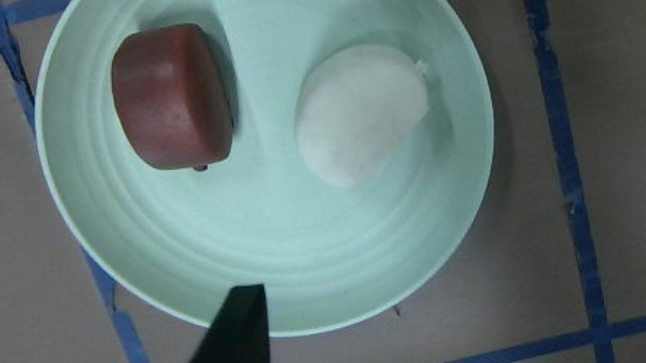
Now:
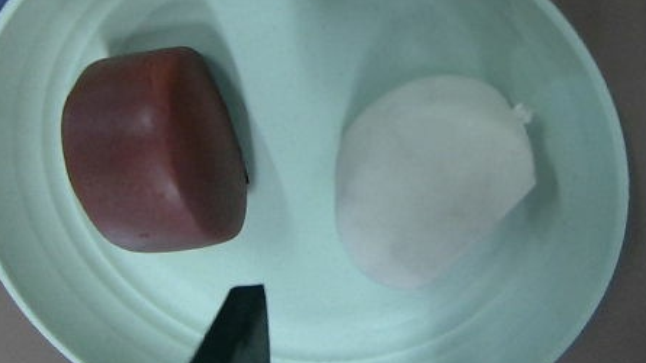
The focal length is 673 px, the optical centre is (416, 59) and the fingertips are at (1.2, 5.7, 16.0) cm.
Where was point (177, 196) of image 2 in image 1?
[188, 118]
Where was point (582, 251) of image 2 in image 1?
[469, 172]
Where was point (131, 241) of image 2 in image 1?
[155, 152]
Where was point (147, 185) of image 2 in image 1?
[168, 110]
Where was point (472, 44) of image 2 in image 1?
[389, 22]
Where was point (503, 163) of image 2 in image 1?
[408, 98]
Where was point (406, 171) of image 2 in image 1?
[342, 100]
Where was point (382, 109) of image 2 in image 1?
[327, 65]
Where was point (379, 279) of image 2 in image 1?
[324, 178]
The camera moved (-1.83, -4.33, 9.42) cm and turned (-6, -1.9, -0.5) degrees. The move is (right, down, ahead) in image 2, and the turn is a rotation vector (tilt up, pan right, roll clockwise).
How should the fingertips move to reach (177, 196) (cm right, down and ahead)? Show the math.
Same point in image 1: (188, 118)
Lens distortion: small
With the camera's turn undone = (188, 118) rotated by (6, 1.9, 0.5) degrees = (213, 45)
Disparity in y = 45 - 196 = -151 px
Pixels from centre = 45 - 59 = -14 px
Depth = (focal length * move down - pixels from centre * move ahead) / disparity = (673 * (-4.33) - (-14) * 9.42) / (-151) = (-2914.09 - (-131.88)) / (-151) = -2782.21 / (-151) = 18.4 cm
Right of the camera = (x - centre x) * depth / focal length = (177 - 416) * 18.4 / 673 = -6.5 cm
Down from the camera = (y - centre y) * depth / focal length = (196 - 59) * 18.4 / 673 = 3.7 cm
From the fingertips = (right, down, depth) - fingertips = (-6.5, 3.7, 18.4) - (1.2, 5.7, 16.0) = (-7.7, -2.0, 2.4) cm
Between the fingers? no
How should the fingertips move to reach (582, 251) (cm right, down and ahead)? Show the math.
Same point in image 1: (469, 172)
Lens distortion: small
With the camera's turn undone = (469, 172) rotated by (6, 1.9, 0.5) degrees = (490, 101)
Disparity in y = 101 - 251 = -150 px
Pixels from centre = 101 - 59 = 42 px
Depth = (focal length * move down - pixels from centre * move ahead) / disparity = (673 * (-4.33) - 42 * 9.42) / (-150) = (-2914.09 - 395.64) / (-150) = -3309.73 / (-150) = 22.1 cm
Right of the camera = (x - centre x) * depth / focal length = (582 - 416) * 22.1 / 673 = 5.5 cm
Down from the camera = (y - centre y) * depth / focal length = (251 - 59) * 22.1 / 673 = 6.3 cm
From the fingertips = (right, down, depth) - fingertips = (5.5, 6.3, 22.1) - (1.2, 5.7, 16.0) = (4.3, 0.6, 6.1) cm
Between the fingers? no
